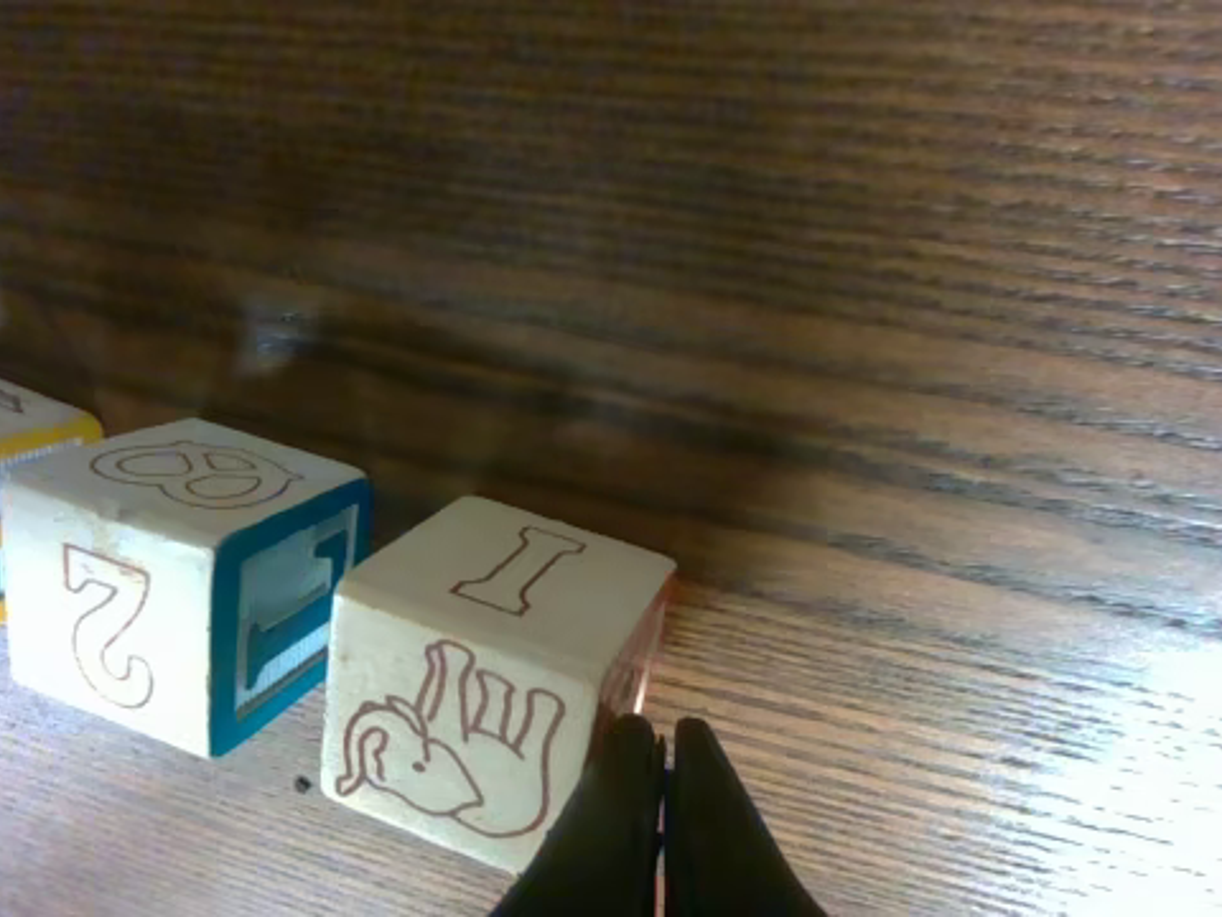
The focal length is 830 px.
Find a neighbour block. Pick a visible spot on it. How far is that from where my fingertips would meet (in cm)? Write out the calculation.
Where the fingertips would meet: at (655, 759), depth ~ 9.5 cm
Neighbour block: at (187, 531), depth ~ 9.3 cm
Forward = object depth - fingertip depth = 9.3 - 9.5 = -0.2 cm
Right of the fingertips ~ -5.3 cm
Down from the fingertips ~ -2.6 cm
Distance = sqrt(forward**2 + right**2 + down**2) = sqrt((-0.2)**2 + (-5.3)**2 + (-2.6)**2) = 5.9 cm
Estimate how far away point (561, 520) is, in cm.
11.2
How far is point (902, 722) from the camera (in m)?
0.11
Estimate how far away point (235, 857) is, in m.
0.15
